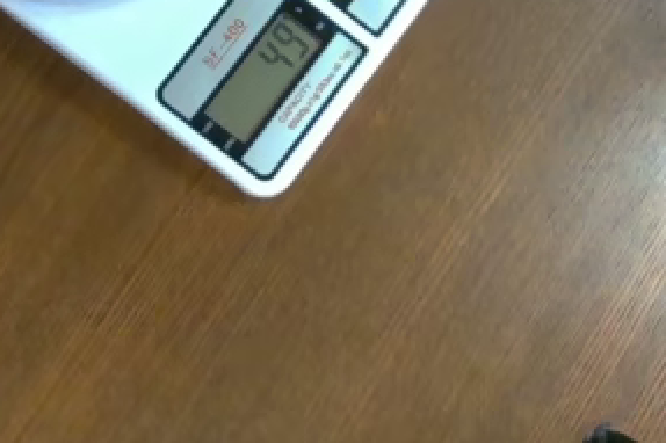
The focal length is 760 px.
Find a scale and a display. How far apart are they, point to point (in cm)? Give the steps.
Scale: at (233, 1), depth: about 29.5 cm
Display: at (288, 45), depth: about 29.6 cm
Gap across the image: about 2.8 cm
Depth gap = 29.6 - 29.5 = 0.1 cm
Straight-line distance = sqrt(gap across the image^2 + depth gap^2) = sqrt(2.8^2 + 0.1^2) = 2.8 cm
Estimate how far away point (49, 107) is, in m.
0.31
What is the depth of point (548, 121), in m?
0.31
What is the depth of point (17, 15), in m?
0.29
